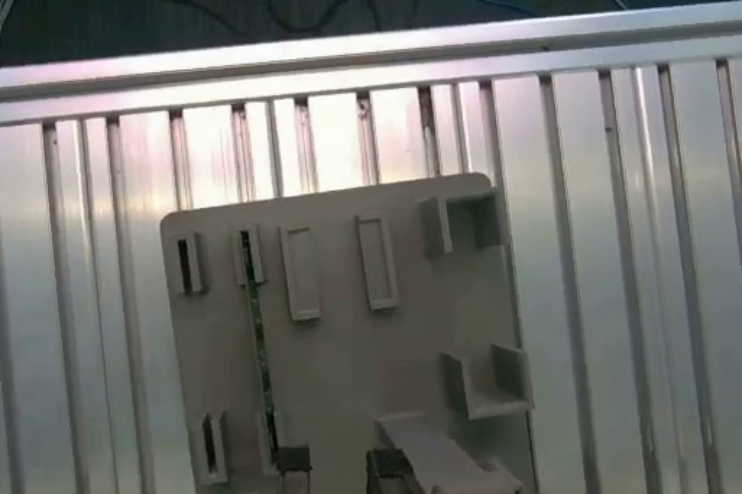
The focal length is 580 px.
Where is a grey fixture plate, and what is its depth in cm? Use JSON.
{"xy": [382, 279], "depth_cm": 34.3}
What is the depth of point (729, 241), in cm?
36.6
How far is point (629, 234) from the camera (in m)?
0.367
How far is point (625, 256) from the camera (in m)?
0.366
